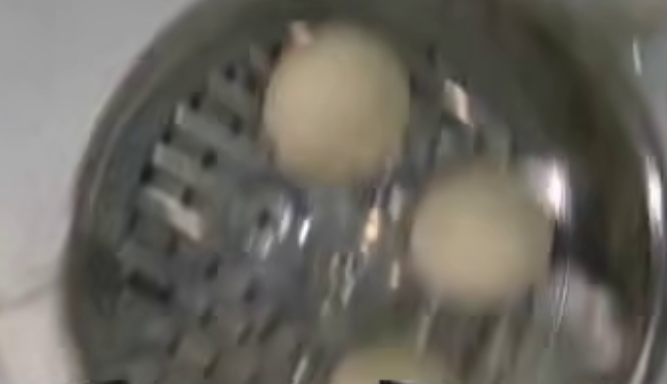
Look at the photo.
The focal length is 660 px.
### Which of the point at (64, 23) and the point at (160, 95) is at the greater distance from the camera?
The point at (64, 23).

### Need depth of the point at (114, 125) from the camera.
0.317 metres.

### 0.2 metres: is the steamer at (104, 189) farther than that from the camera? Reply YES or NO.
YES.

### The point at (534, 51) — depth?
0.354 metres.

